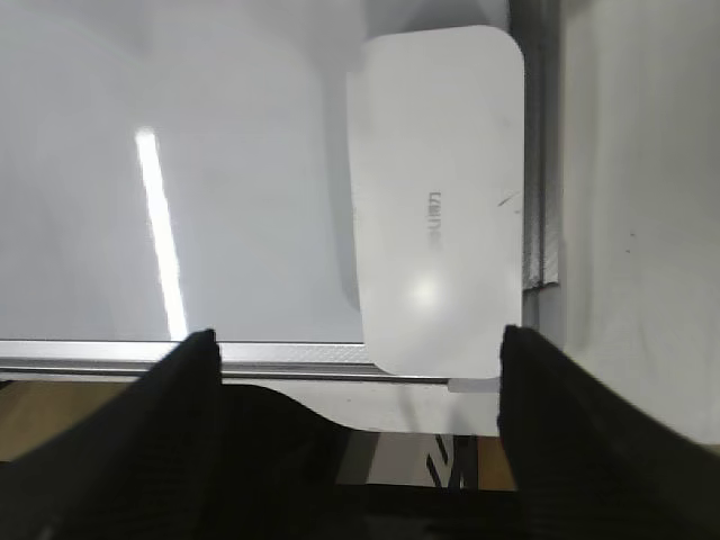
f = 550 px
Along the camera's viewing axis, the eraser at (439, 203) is 0.20 meters out.
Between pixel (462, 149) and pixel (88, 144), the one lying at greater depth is pixel (88, 144).
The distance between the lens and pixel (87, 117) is 0.25 meters.
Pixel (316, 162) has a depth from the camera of 0.24 meters.
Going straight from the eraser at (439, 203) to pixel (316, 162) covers 0.07 meters.
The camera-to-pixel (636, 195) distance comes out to 0.22 meters.
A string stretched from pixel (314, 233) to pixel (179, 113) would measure 0.08 meters.
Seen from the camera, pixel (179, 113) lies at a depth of 0.24 meters.
